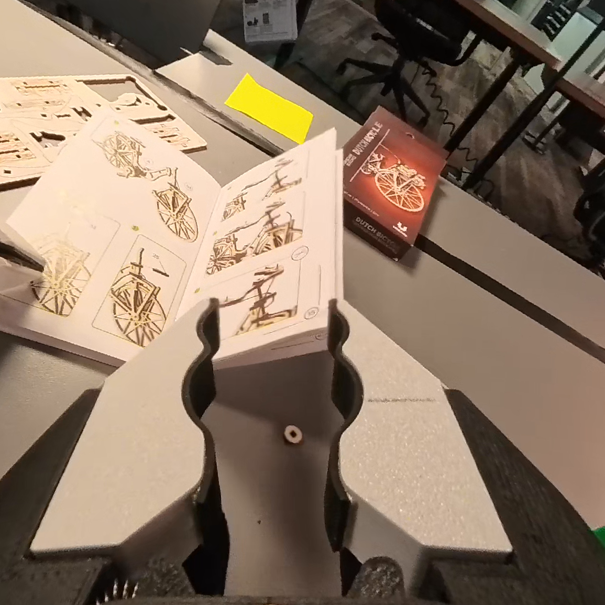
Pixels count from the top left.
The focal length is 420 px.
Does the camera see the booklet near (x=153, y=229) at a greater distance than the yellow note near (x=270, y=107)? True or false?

False.

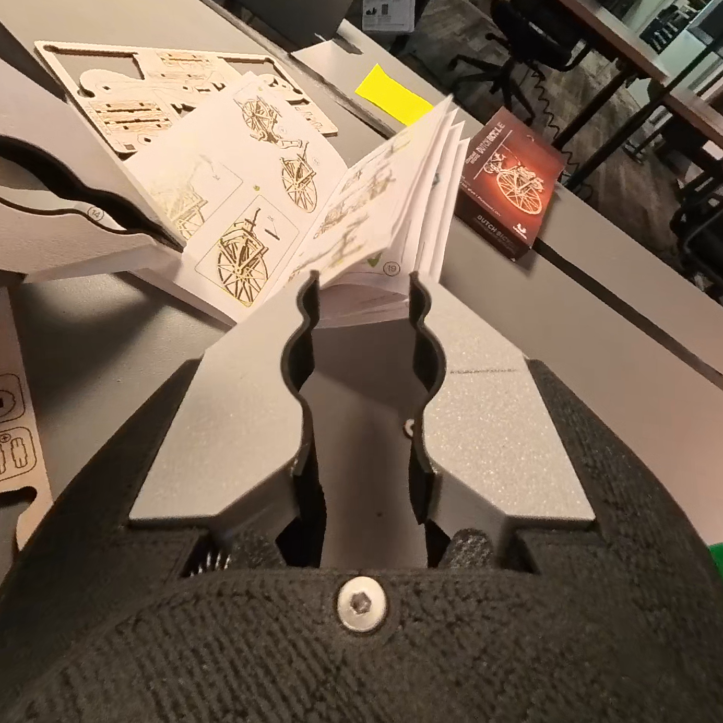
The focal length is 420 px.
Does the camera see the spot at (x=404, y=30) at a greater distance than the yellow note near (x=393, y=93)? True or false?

True.

